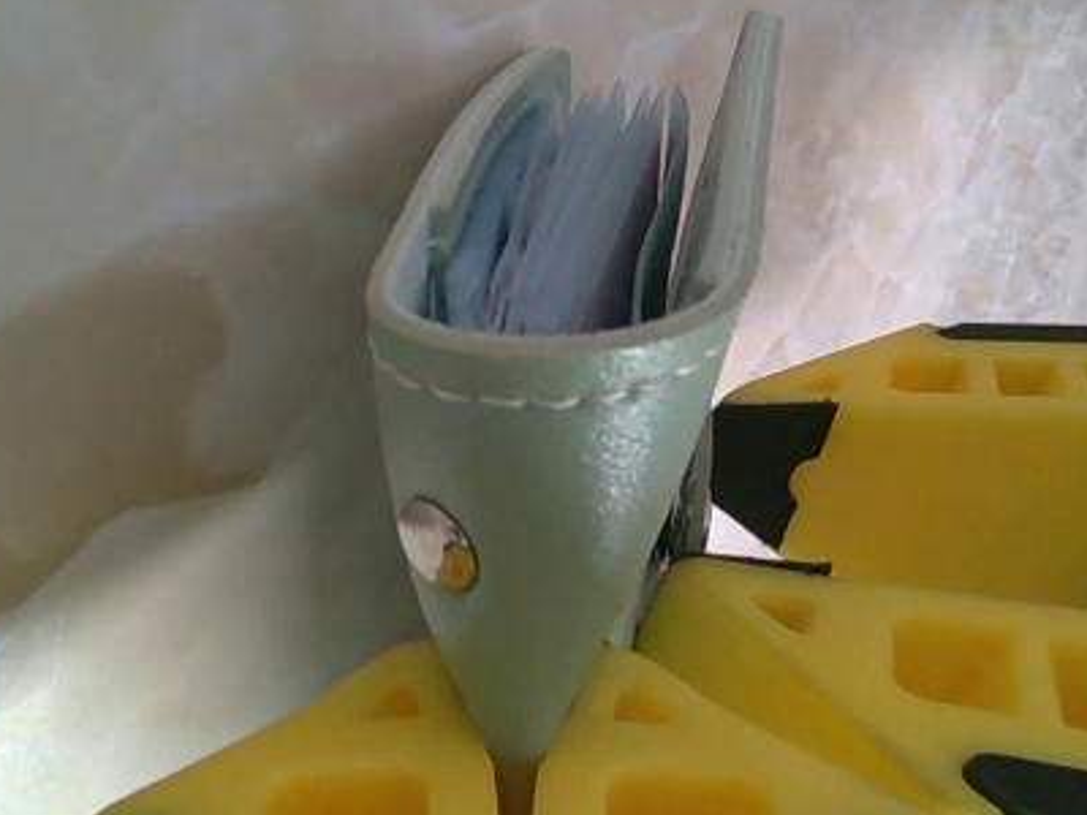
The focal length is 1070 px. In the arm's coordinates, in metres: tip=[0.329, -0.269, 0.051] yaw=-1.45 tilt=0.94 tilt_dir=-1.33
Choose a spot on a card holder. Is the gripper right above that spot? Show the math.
Card holder: at (555, 482)
Where the gripper would land: (249, 576)
Error right in the image ≈ -0.012 m (as if seen from straight overhead; perspective puts the point's pixel right of the landing spot)
Error up in the image ≈ 0.033 m
Image right, in the arm's axes = (cos(yaw), sin(yaw)) = (cos(-1.45), sin(-1.45)) = (0.121, -0.993)
Image up, in the arm's axes = (-sin(yaw), cos(yaw)) = (0.993, 0.121)
Move = error right · image right + error up · image up = -0.012 · (0.121, -0.993) + 0.033 · (0.993, 0.121) = (0.031, 0.016) m
Goal = tip + move = (0.329, -0.269) + (0.031, 0.016) = (0.360, -0.253) m
Length of the move = √(0.031² + 0.016²) = 0.035 m
Lined up (within 0.02 m)? 0.035 ≥ 0.02, so no
